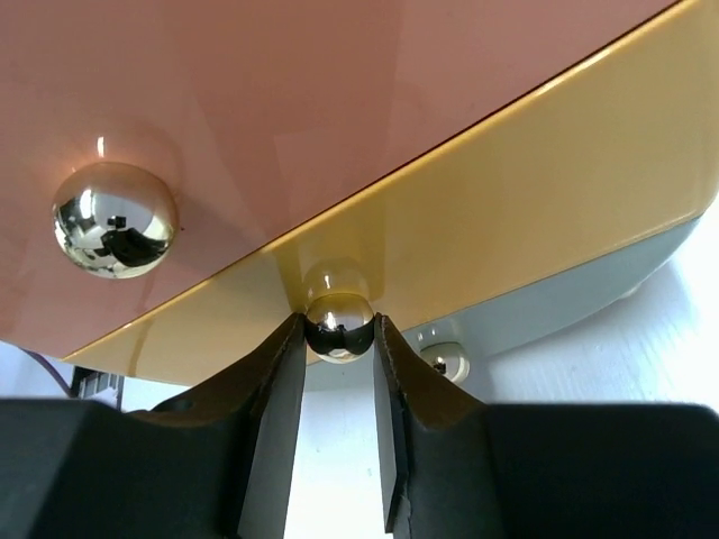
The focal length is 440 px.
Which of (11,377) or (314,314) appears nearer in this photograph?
(314,314)

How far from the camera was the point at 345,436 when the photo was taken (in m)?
0.286

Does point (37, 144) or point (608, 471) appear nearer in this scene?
point (608, 471)

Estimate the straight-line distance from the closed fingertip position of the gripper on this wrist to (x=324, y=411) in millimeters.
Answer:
171

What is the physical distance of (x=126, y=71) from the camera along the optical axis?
2.92 inches

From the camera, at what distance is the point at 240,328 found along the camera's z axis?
0.520 feet

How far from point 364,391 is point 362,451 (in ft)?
0.122

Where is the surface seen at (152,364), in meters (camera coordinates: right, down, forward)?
(-0.086, 0.037, 0.182)

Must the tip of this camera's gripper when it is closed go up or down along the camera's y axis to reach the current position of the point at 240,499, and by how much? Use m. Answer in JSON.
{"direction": "down", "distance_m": 0.017}

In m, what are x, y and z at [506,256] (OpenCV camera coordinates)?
(0.044, -0.006, 0.133)

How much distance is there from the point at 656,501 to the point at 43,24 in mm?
94

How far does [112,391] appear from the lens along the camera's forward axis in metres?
0.473

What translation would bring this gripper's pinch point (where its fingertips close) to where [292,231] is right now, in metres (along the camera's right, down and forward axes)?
(-0.011, -0.028, -0.034)

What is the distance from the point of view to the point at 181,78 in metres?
0.076

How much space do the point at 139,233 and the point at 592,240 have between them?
0.399 ft

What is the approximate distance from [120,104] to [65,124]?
0.012 m

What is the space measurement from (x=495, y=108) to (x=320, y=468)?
265mm

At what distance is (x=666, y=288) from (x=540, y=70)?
17.4 cm

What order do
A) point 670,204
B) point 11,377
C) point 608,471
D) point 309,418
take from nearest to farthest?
point 608,471, point 670,204, point 309,418, point 11,377

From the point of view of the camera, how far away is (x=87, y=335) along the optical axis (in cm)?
15.7

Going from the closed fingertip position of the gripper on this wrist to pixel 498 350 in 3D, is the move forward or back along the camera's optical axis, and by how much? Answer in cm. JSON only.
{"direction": "forward", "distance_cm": 6.3}

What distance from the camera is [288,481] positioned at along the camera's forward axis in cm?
10.8

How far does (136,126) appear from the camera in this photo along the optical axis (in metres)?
0.083

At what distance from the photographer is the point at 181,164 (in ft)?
0.302

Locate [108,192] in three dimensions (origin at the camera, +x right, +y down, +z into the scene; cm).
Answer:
(-5.0, -1.7, 8.7)

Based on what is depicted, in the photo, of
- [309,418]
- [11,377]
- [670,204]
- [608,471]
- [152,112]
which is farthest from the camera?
[11,377]

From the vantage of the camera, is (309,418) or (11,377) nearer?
(309,418)
